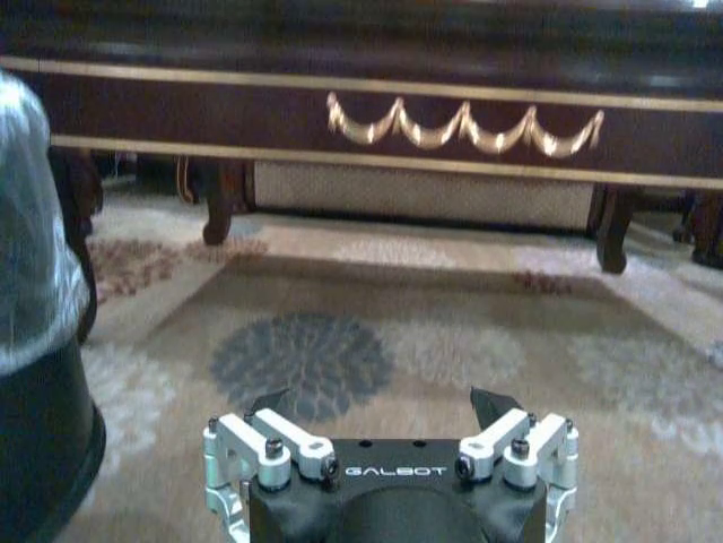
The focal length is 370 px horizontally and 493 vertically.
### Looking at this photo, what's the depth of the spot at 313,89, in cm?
60.6

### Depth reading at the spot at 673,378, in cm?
74.7

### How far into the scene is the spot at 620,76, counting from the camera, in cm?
57.8

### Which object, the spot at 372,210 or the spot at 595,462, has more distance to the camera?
spot at 372,210

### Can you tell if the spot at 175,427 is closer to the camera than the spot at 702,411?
Yes

